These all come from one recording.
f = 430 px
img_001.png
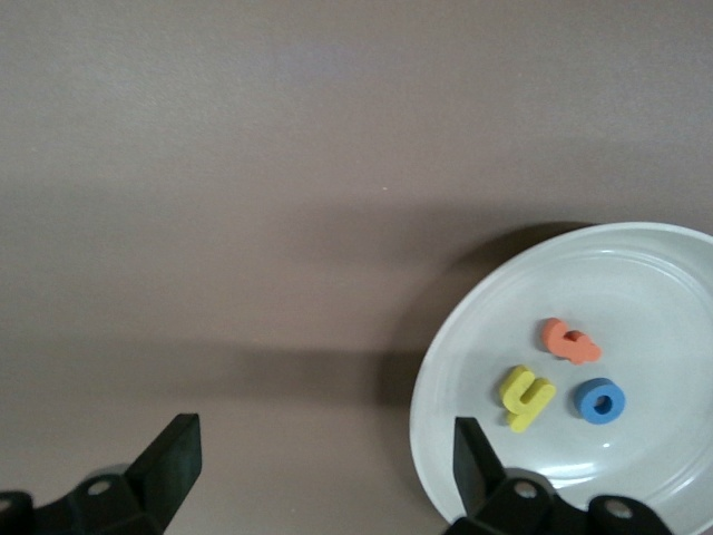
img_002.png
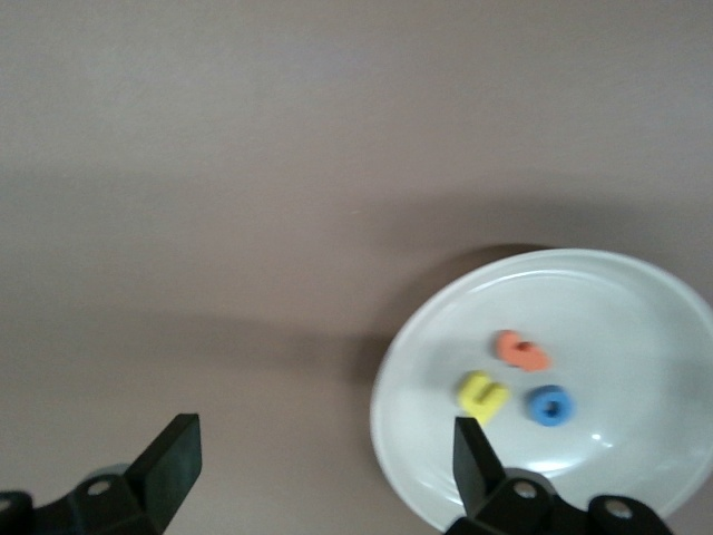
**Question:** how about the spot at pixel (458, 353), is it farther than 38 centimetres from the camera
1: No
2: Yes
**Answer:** 1

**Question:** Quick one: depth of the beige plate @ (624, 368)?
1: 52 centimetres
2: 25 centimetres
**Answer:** 2

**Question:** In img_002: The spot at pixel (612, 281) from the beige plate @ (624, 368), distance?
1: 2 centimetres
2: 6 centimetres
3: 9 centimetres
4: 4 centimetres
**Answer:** 2

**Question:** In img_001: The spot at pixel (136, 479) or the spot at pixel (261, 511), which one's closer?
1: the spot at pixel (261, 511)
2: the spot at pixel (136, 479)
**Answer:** 2

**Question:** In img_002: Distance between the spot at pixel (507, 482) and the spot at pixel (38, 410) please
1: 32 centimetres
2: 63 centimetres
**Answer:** 1

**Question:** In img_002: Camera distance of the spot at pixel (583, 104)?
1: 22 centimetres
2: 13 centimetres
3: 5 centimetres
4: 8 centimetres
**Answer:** 1

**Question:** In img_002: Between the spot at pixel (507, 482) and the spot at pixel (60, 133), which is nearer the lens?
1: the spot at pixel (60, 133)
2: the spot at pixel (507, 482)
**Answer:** 2

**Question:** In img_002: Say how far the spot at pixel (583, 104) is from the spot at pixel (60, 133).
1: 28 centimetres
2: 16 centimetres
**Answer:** 1

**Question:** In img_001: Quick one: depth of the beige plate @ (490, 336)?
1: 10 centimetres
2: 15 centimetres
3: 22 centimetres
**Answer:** 3

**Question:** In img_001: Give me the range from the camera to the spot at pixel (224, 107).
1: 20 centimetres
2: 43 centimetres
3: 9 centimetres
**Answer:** 1

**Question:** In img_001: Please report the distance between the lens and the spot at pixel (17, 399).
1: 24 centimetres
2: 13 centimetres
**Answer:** 1

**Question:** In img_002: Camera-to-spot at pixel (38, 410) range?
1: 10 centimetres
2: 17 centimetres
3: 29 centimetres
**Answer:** 3

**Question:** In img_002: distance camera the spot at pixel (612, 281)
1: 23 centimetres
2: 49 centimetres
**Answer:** 1

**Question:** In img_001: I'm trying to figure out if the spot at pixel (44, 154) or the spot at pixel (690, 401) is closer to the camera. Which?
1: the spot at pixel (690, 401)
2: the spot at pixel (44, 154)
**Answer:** 2

